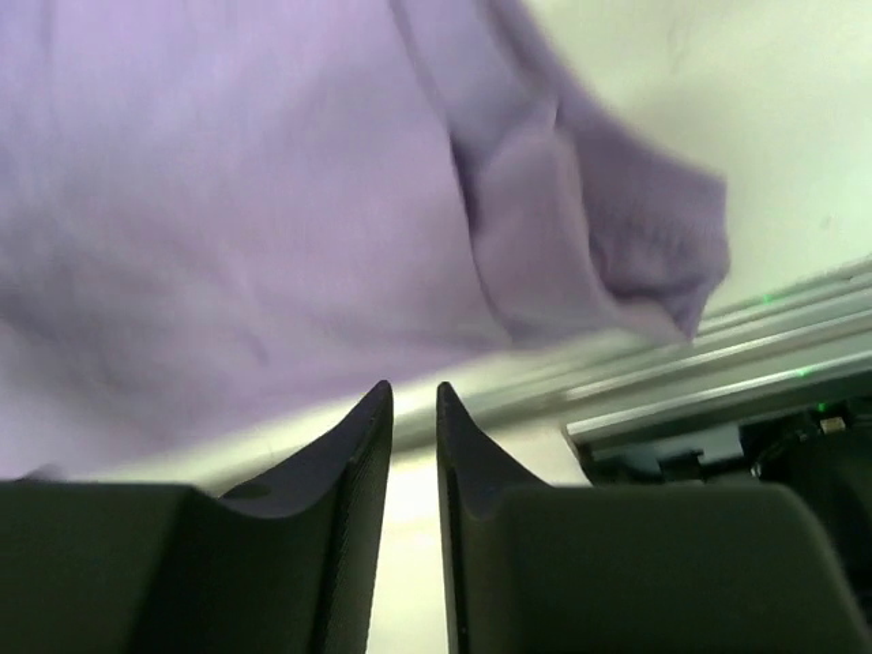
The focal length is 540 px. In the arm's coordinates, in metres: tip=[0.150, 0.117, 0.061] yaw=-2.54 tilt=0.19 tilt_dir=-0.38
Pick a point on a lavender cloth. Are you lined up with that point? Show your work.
Lavender cloth: at (277, 205)
Going straight down, the gripper lands at: (435, 281)
Offset right in the picture: about -0.053 m
Offset up in the picture: about 0.028 m
Picture right, in the arm's axes = (cos(yaw), sin(yaw)) = (cos(-2.54), sin(-2.54)) = (-0.824, -0.566)
Picture up, in the arm's axes = (-sin(yaw), cos(yaw)) = (0.566, -0.824)
Move = offset right * picture right + offset up * picture up = -0.053 * (-0.824, -0.566) + 0.028 * (0.566, -0.824) = (0.060, 0.007) m
Target = tip + move = (0.150, 0.117) + (0.060, 0.007) = (0.210, 0.124) m
Length of the move = sqrt(0.060^2 + 0.007^2) = 0.060 m
Lined up (within 0.02 m)? 0.060 >= 0.02, so no
